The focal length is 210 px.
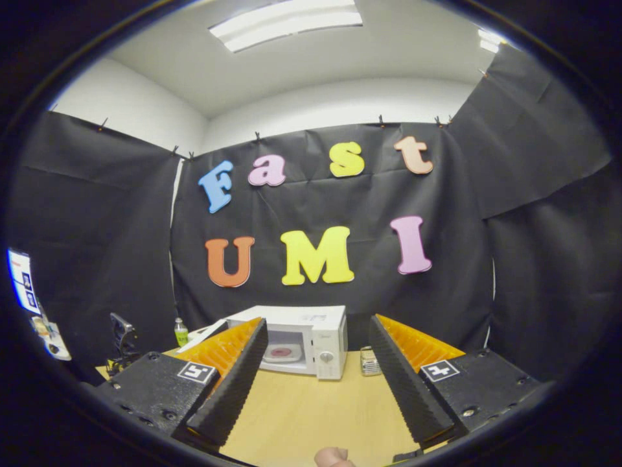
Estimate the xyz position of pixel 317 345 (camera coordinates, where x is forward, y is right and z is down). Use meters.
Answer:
(0.554, 0.019, 0.388)

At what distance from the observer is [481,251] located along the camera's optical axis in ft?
2.723

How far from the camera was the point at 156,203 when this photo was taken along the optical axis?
109.9 centimetres

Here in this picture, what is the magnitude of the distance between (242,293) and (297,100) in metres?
1.837

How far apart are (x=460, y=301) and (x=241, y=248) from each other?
118.5 centimetres

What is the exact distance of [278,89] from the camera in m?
1.674

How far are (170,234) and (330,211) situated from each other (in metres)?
1.054

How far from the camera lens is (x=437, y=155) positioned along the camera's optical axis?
3.218 ft

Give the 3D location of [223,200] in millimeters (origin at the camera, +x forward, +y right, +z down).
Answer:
(1129, -508, -219)

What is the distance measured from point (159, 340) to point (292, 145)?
5.270 feet

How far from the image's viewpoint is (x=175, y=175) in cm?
125.9

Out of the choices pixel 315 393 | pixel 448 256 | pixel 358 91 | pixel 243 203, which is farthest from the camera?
pixel 358 91

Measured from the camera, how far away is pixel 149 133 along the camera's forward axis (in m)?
1.234

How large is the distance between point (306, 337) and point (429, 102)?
2.104 metres

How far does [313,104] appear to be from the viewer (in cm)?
148.4

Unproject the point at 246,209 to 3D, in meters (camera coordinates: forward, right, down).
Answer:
(1.101, -0.355, -0.153)

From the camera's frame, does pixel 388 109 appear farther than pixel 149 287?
Yes

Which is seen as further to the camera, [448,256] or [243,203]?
[243,203]

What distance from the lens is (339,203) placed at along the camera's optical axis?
1013mm

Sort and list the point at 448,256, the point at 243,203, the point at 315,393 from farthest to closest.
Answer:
the point at 243,203 → the point at 448,256 → the point at 315,393

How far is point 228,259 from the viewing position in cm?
104.3

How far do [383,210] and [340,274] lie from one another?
1.333 ft
